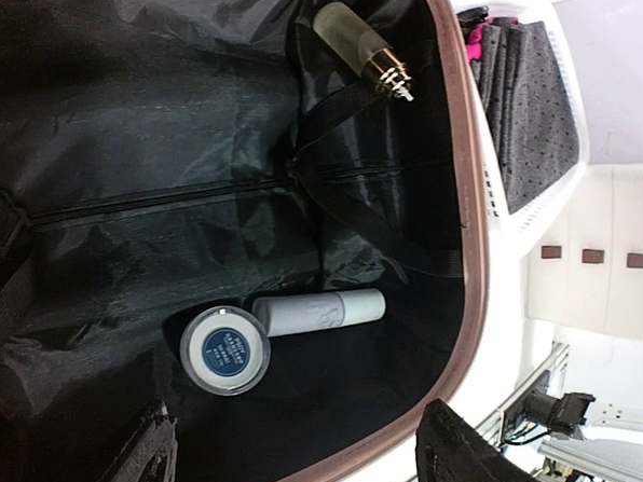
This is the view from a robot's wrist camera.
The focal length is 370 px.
If the blue label at (224, 350) were slid right in the camera's view with the gripper held still, would the two get closer? Yes.
Suppose the planner mirrors the frame horizontally. Which side, left or right, holds the blue label at (224, 350)? Right.
